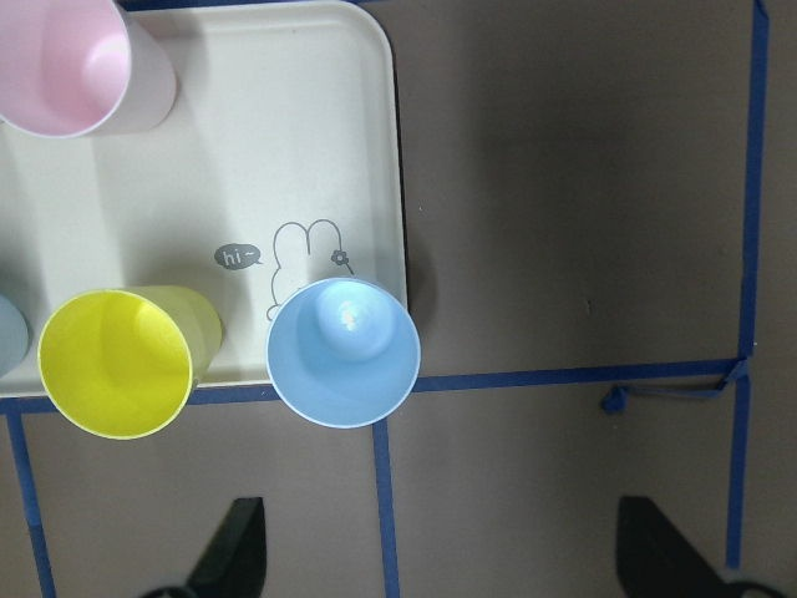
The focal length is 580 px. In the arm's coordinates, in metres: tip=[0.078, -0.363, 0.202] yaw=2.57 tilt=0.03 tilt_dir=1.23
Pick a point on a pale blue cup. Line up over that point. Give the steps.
Pale blue cup: at (341, 343)
Where the gripper would land: (420, 342)
Offset right in the image: about -0.050 m
Offset up in the image: about 0.001 m
Image right, in the arm's axes = (cos(yaw), sin(yaw)) = (cos(2.57), sin(2.57)) = (-0.841, 0.541)
Image up, in the arm's axes = (-sin(yaw), cos(yaw)) = (-0.541, -0.841)
Move = offset right * image right + offset up * image up = -0.050 * (-0.841, 0.541) + 0.001 * (-0.541, -0.841) = (0.042, -0.028) m
New position = tip + move = (0.078, -0.363) + (0.042, -0.028) = (0.120, -0.391) m
Distance to move = sqrt(0.042^2 + (-0.028)^2) = 0.050 m
Lined up before moving (within 0.02 m)? 0.050 >= 0.02, so no
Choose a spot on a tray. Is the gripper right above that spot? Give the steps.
Tray: at (262, 192)
Where the gripper would land: (420, 342)
Offset right in the image: about -0.095 m
Offset up in the image: about 0.097 m
Image right, in the arm's axes = (cos(yaw), sin(yaw)) = (cos(2.57), sin(2.57)) = (-0.841, 0.541)
Image up, in the arm's axes = (-sin(yaw), cos(yaw)) = (-0.541, -0.841)
Move = offset right * image right + offset up * image up = -0.095 * (-0.841, 0.541) + 0.097 * (-0.541, -0.841) = (0.027, -0.133) m
New position = tip + move = (0.078, -0.363) + (0.027, -0.133) = (0.105, -0.496) m
Distance to move = sqrt(0.027^2 + (-0.133)^2) = 0.136 m
Lined up (within 0.02 m)? 0.136 >= 0.02, so no
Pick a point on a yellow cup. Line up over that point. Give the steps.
Yellow cup: at (126, 354)
Where the gripper would land: (420, 342)
Offset right in the image: about -0.173 m
Offset up in the image: about 0.004 m
Image right, in the arm's axes = (cos(yaw), sin(yaw)) = (cos(2.57), sin(2.57)) = (-0.841, 0.541)
Image up, in the arm's axes = (-sin(yaw), cos(yaw)) = (-0.541, -0.841)
Move = offset right * image right + offset up * image up = -0.173 * (-0.841, 0.541) + 0.004 * (-0.541, -0.841) = (0.143, -0.097) m
New position = tip + move = (0.078, -0.363) + (0.143, -0.097) = (0.221, -0.460) m
Distance to move = sqrt(0.143^2 + (-0.097)^2) = 0.173 m
Lined up before moving (within 0.02 m)? 0.173 >= 0.02, so no
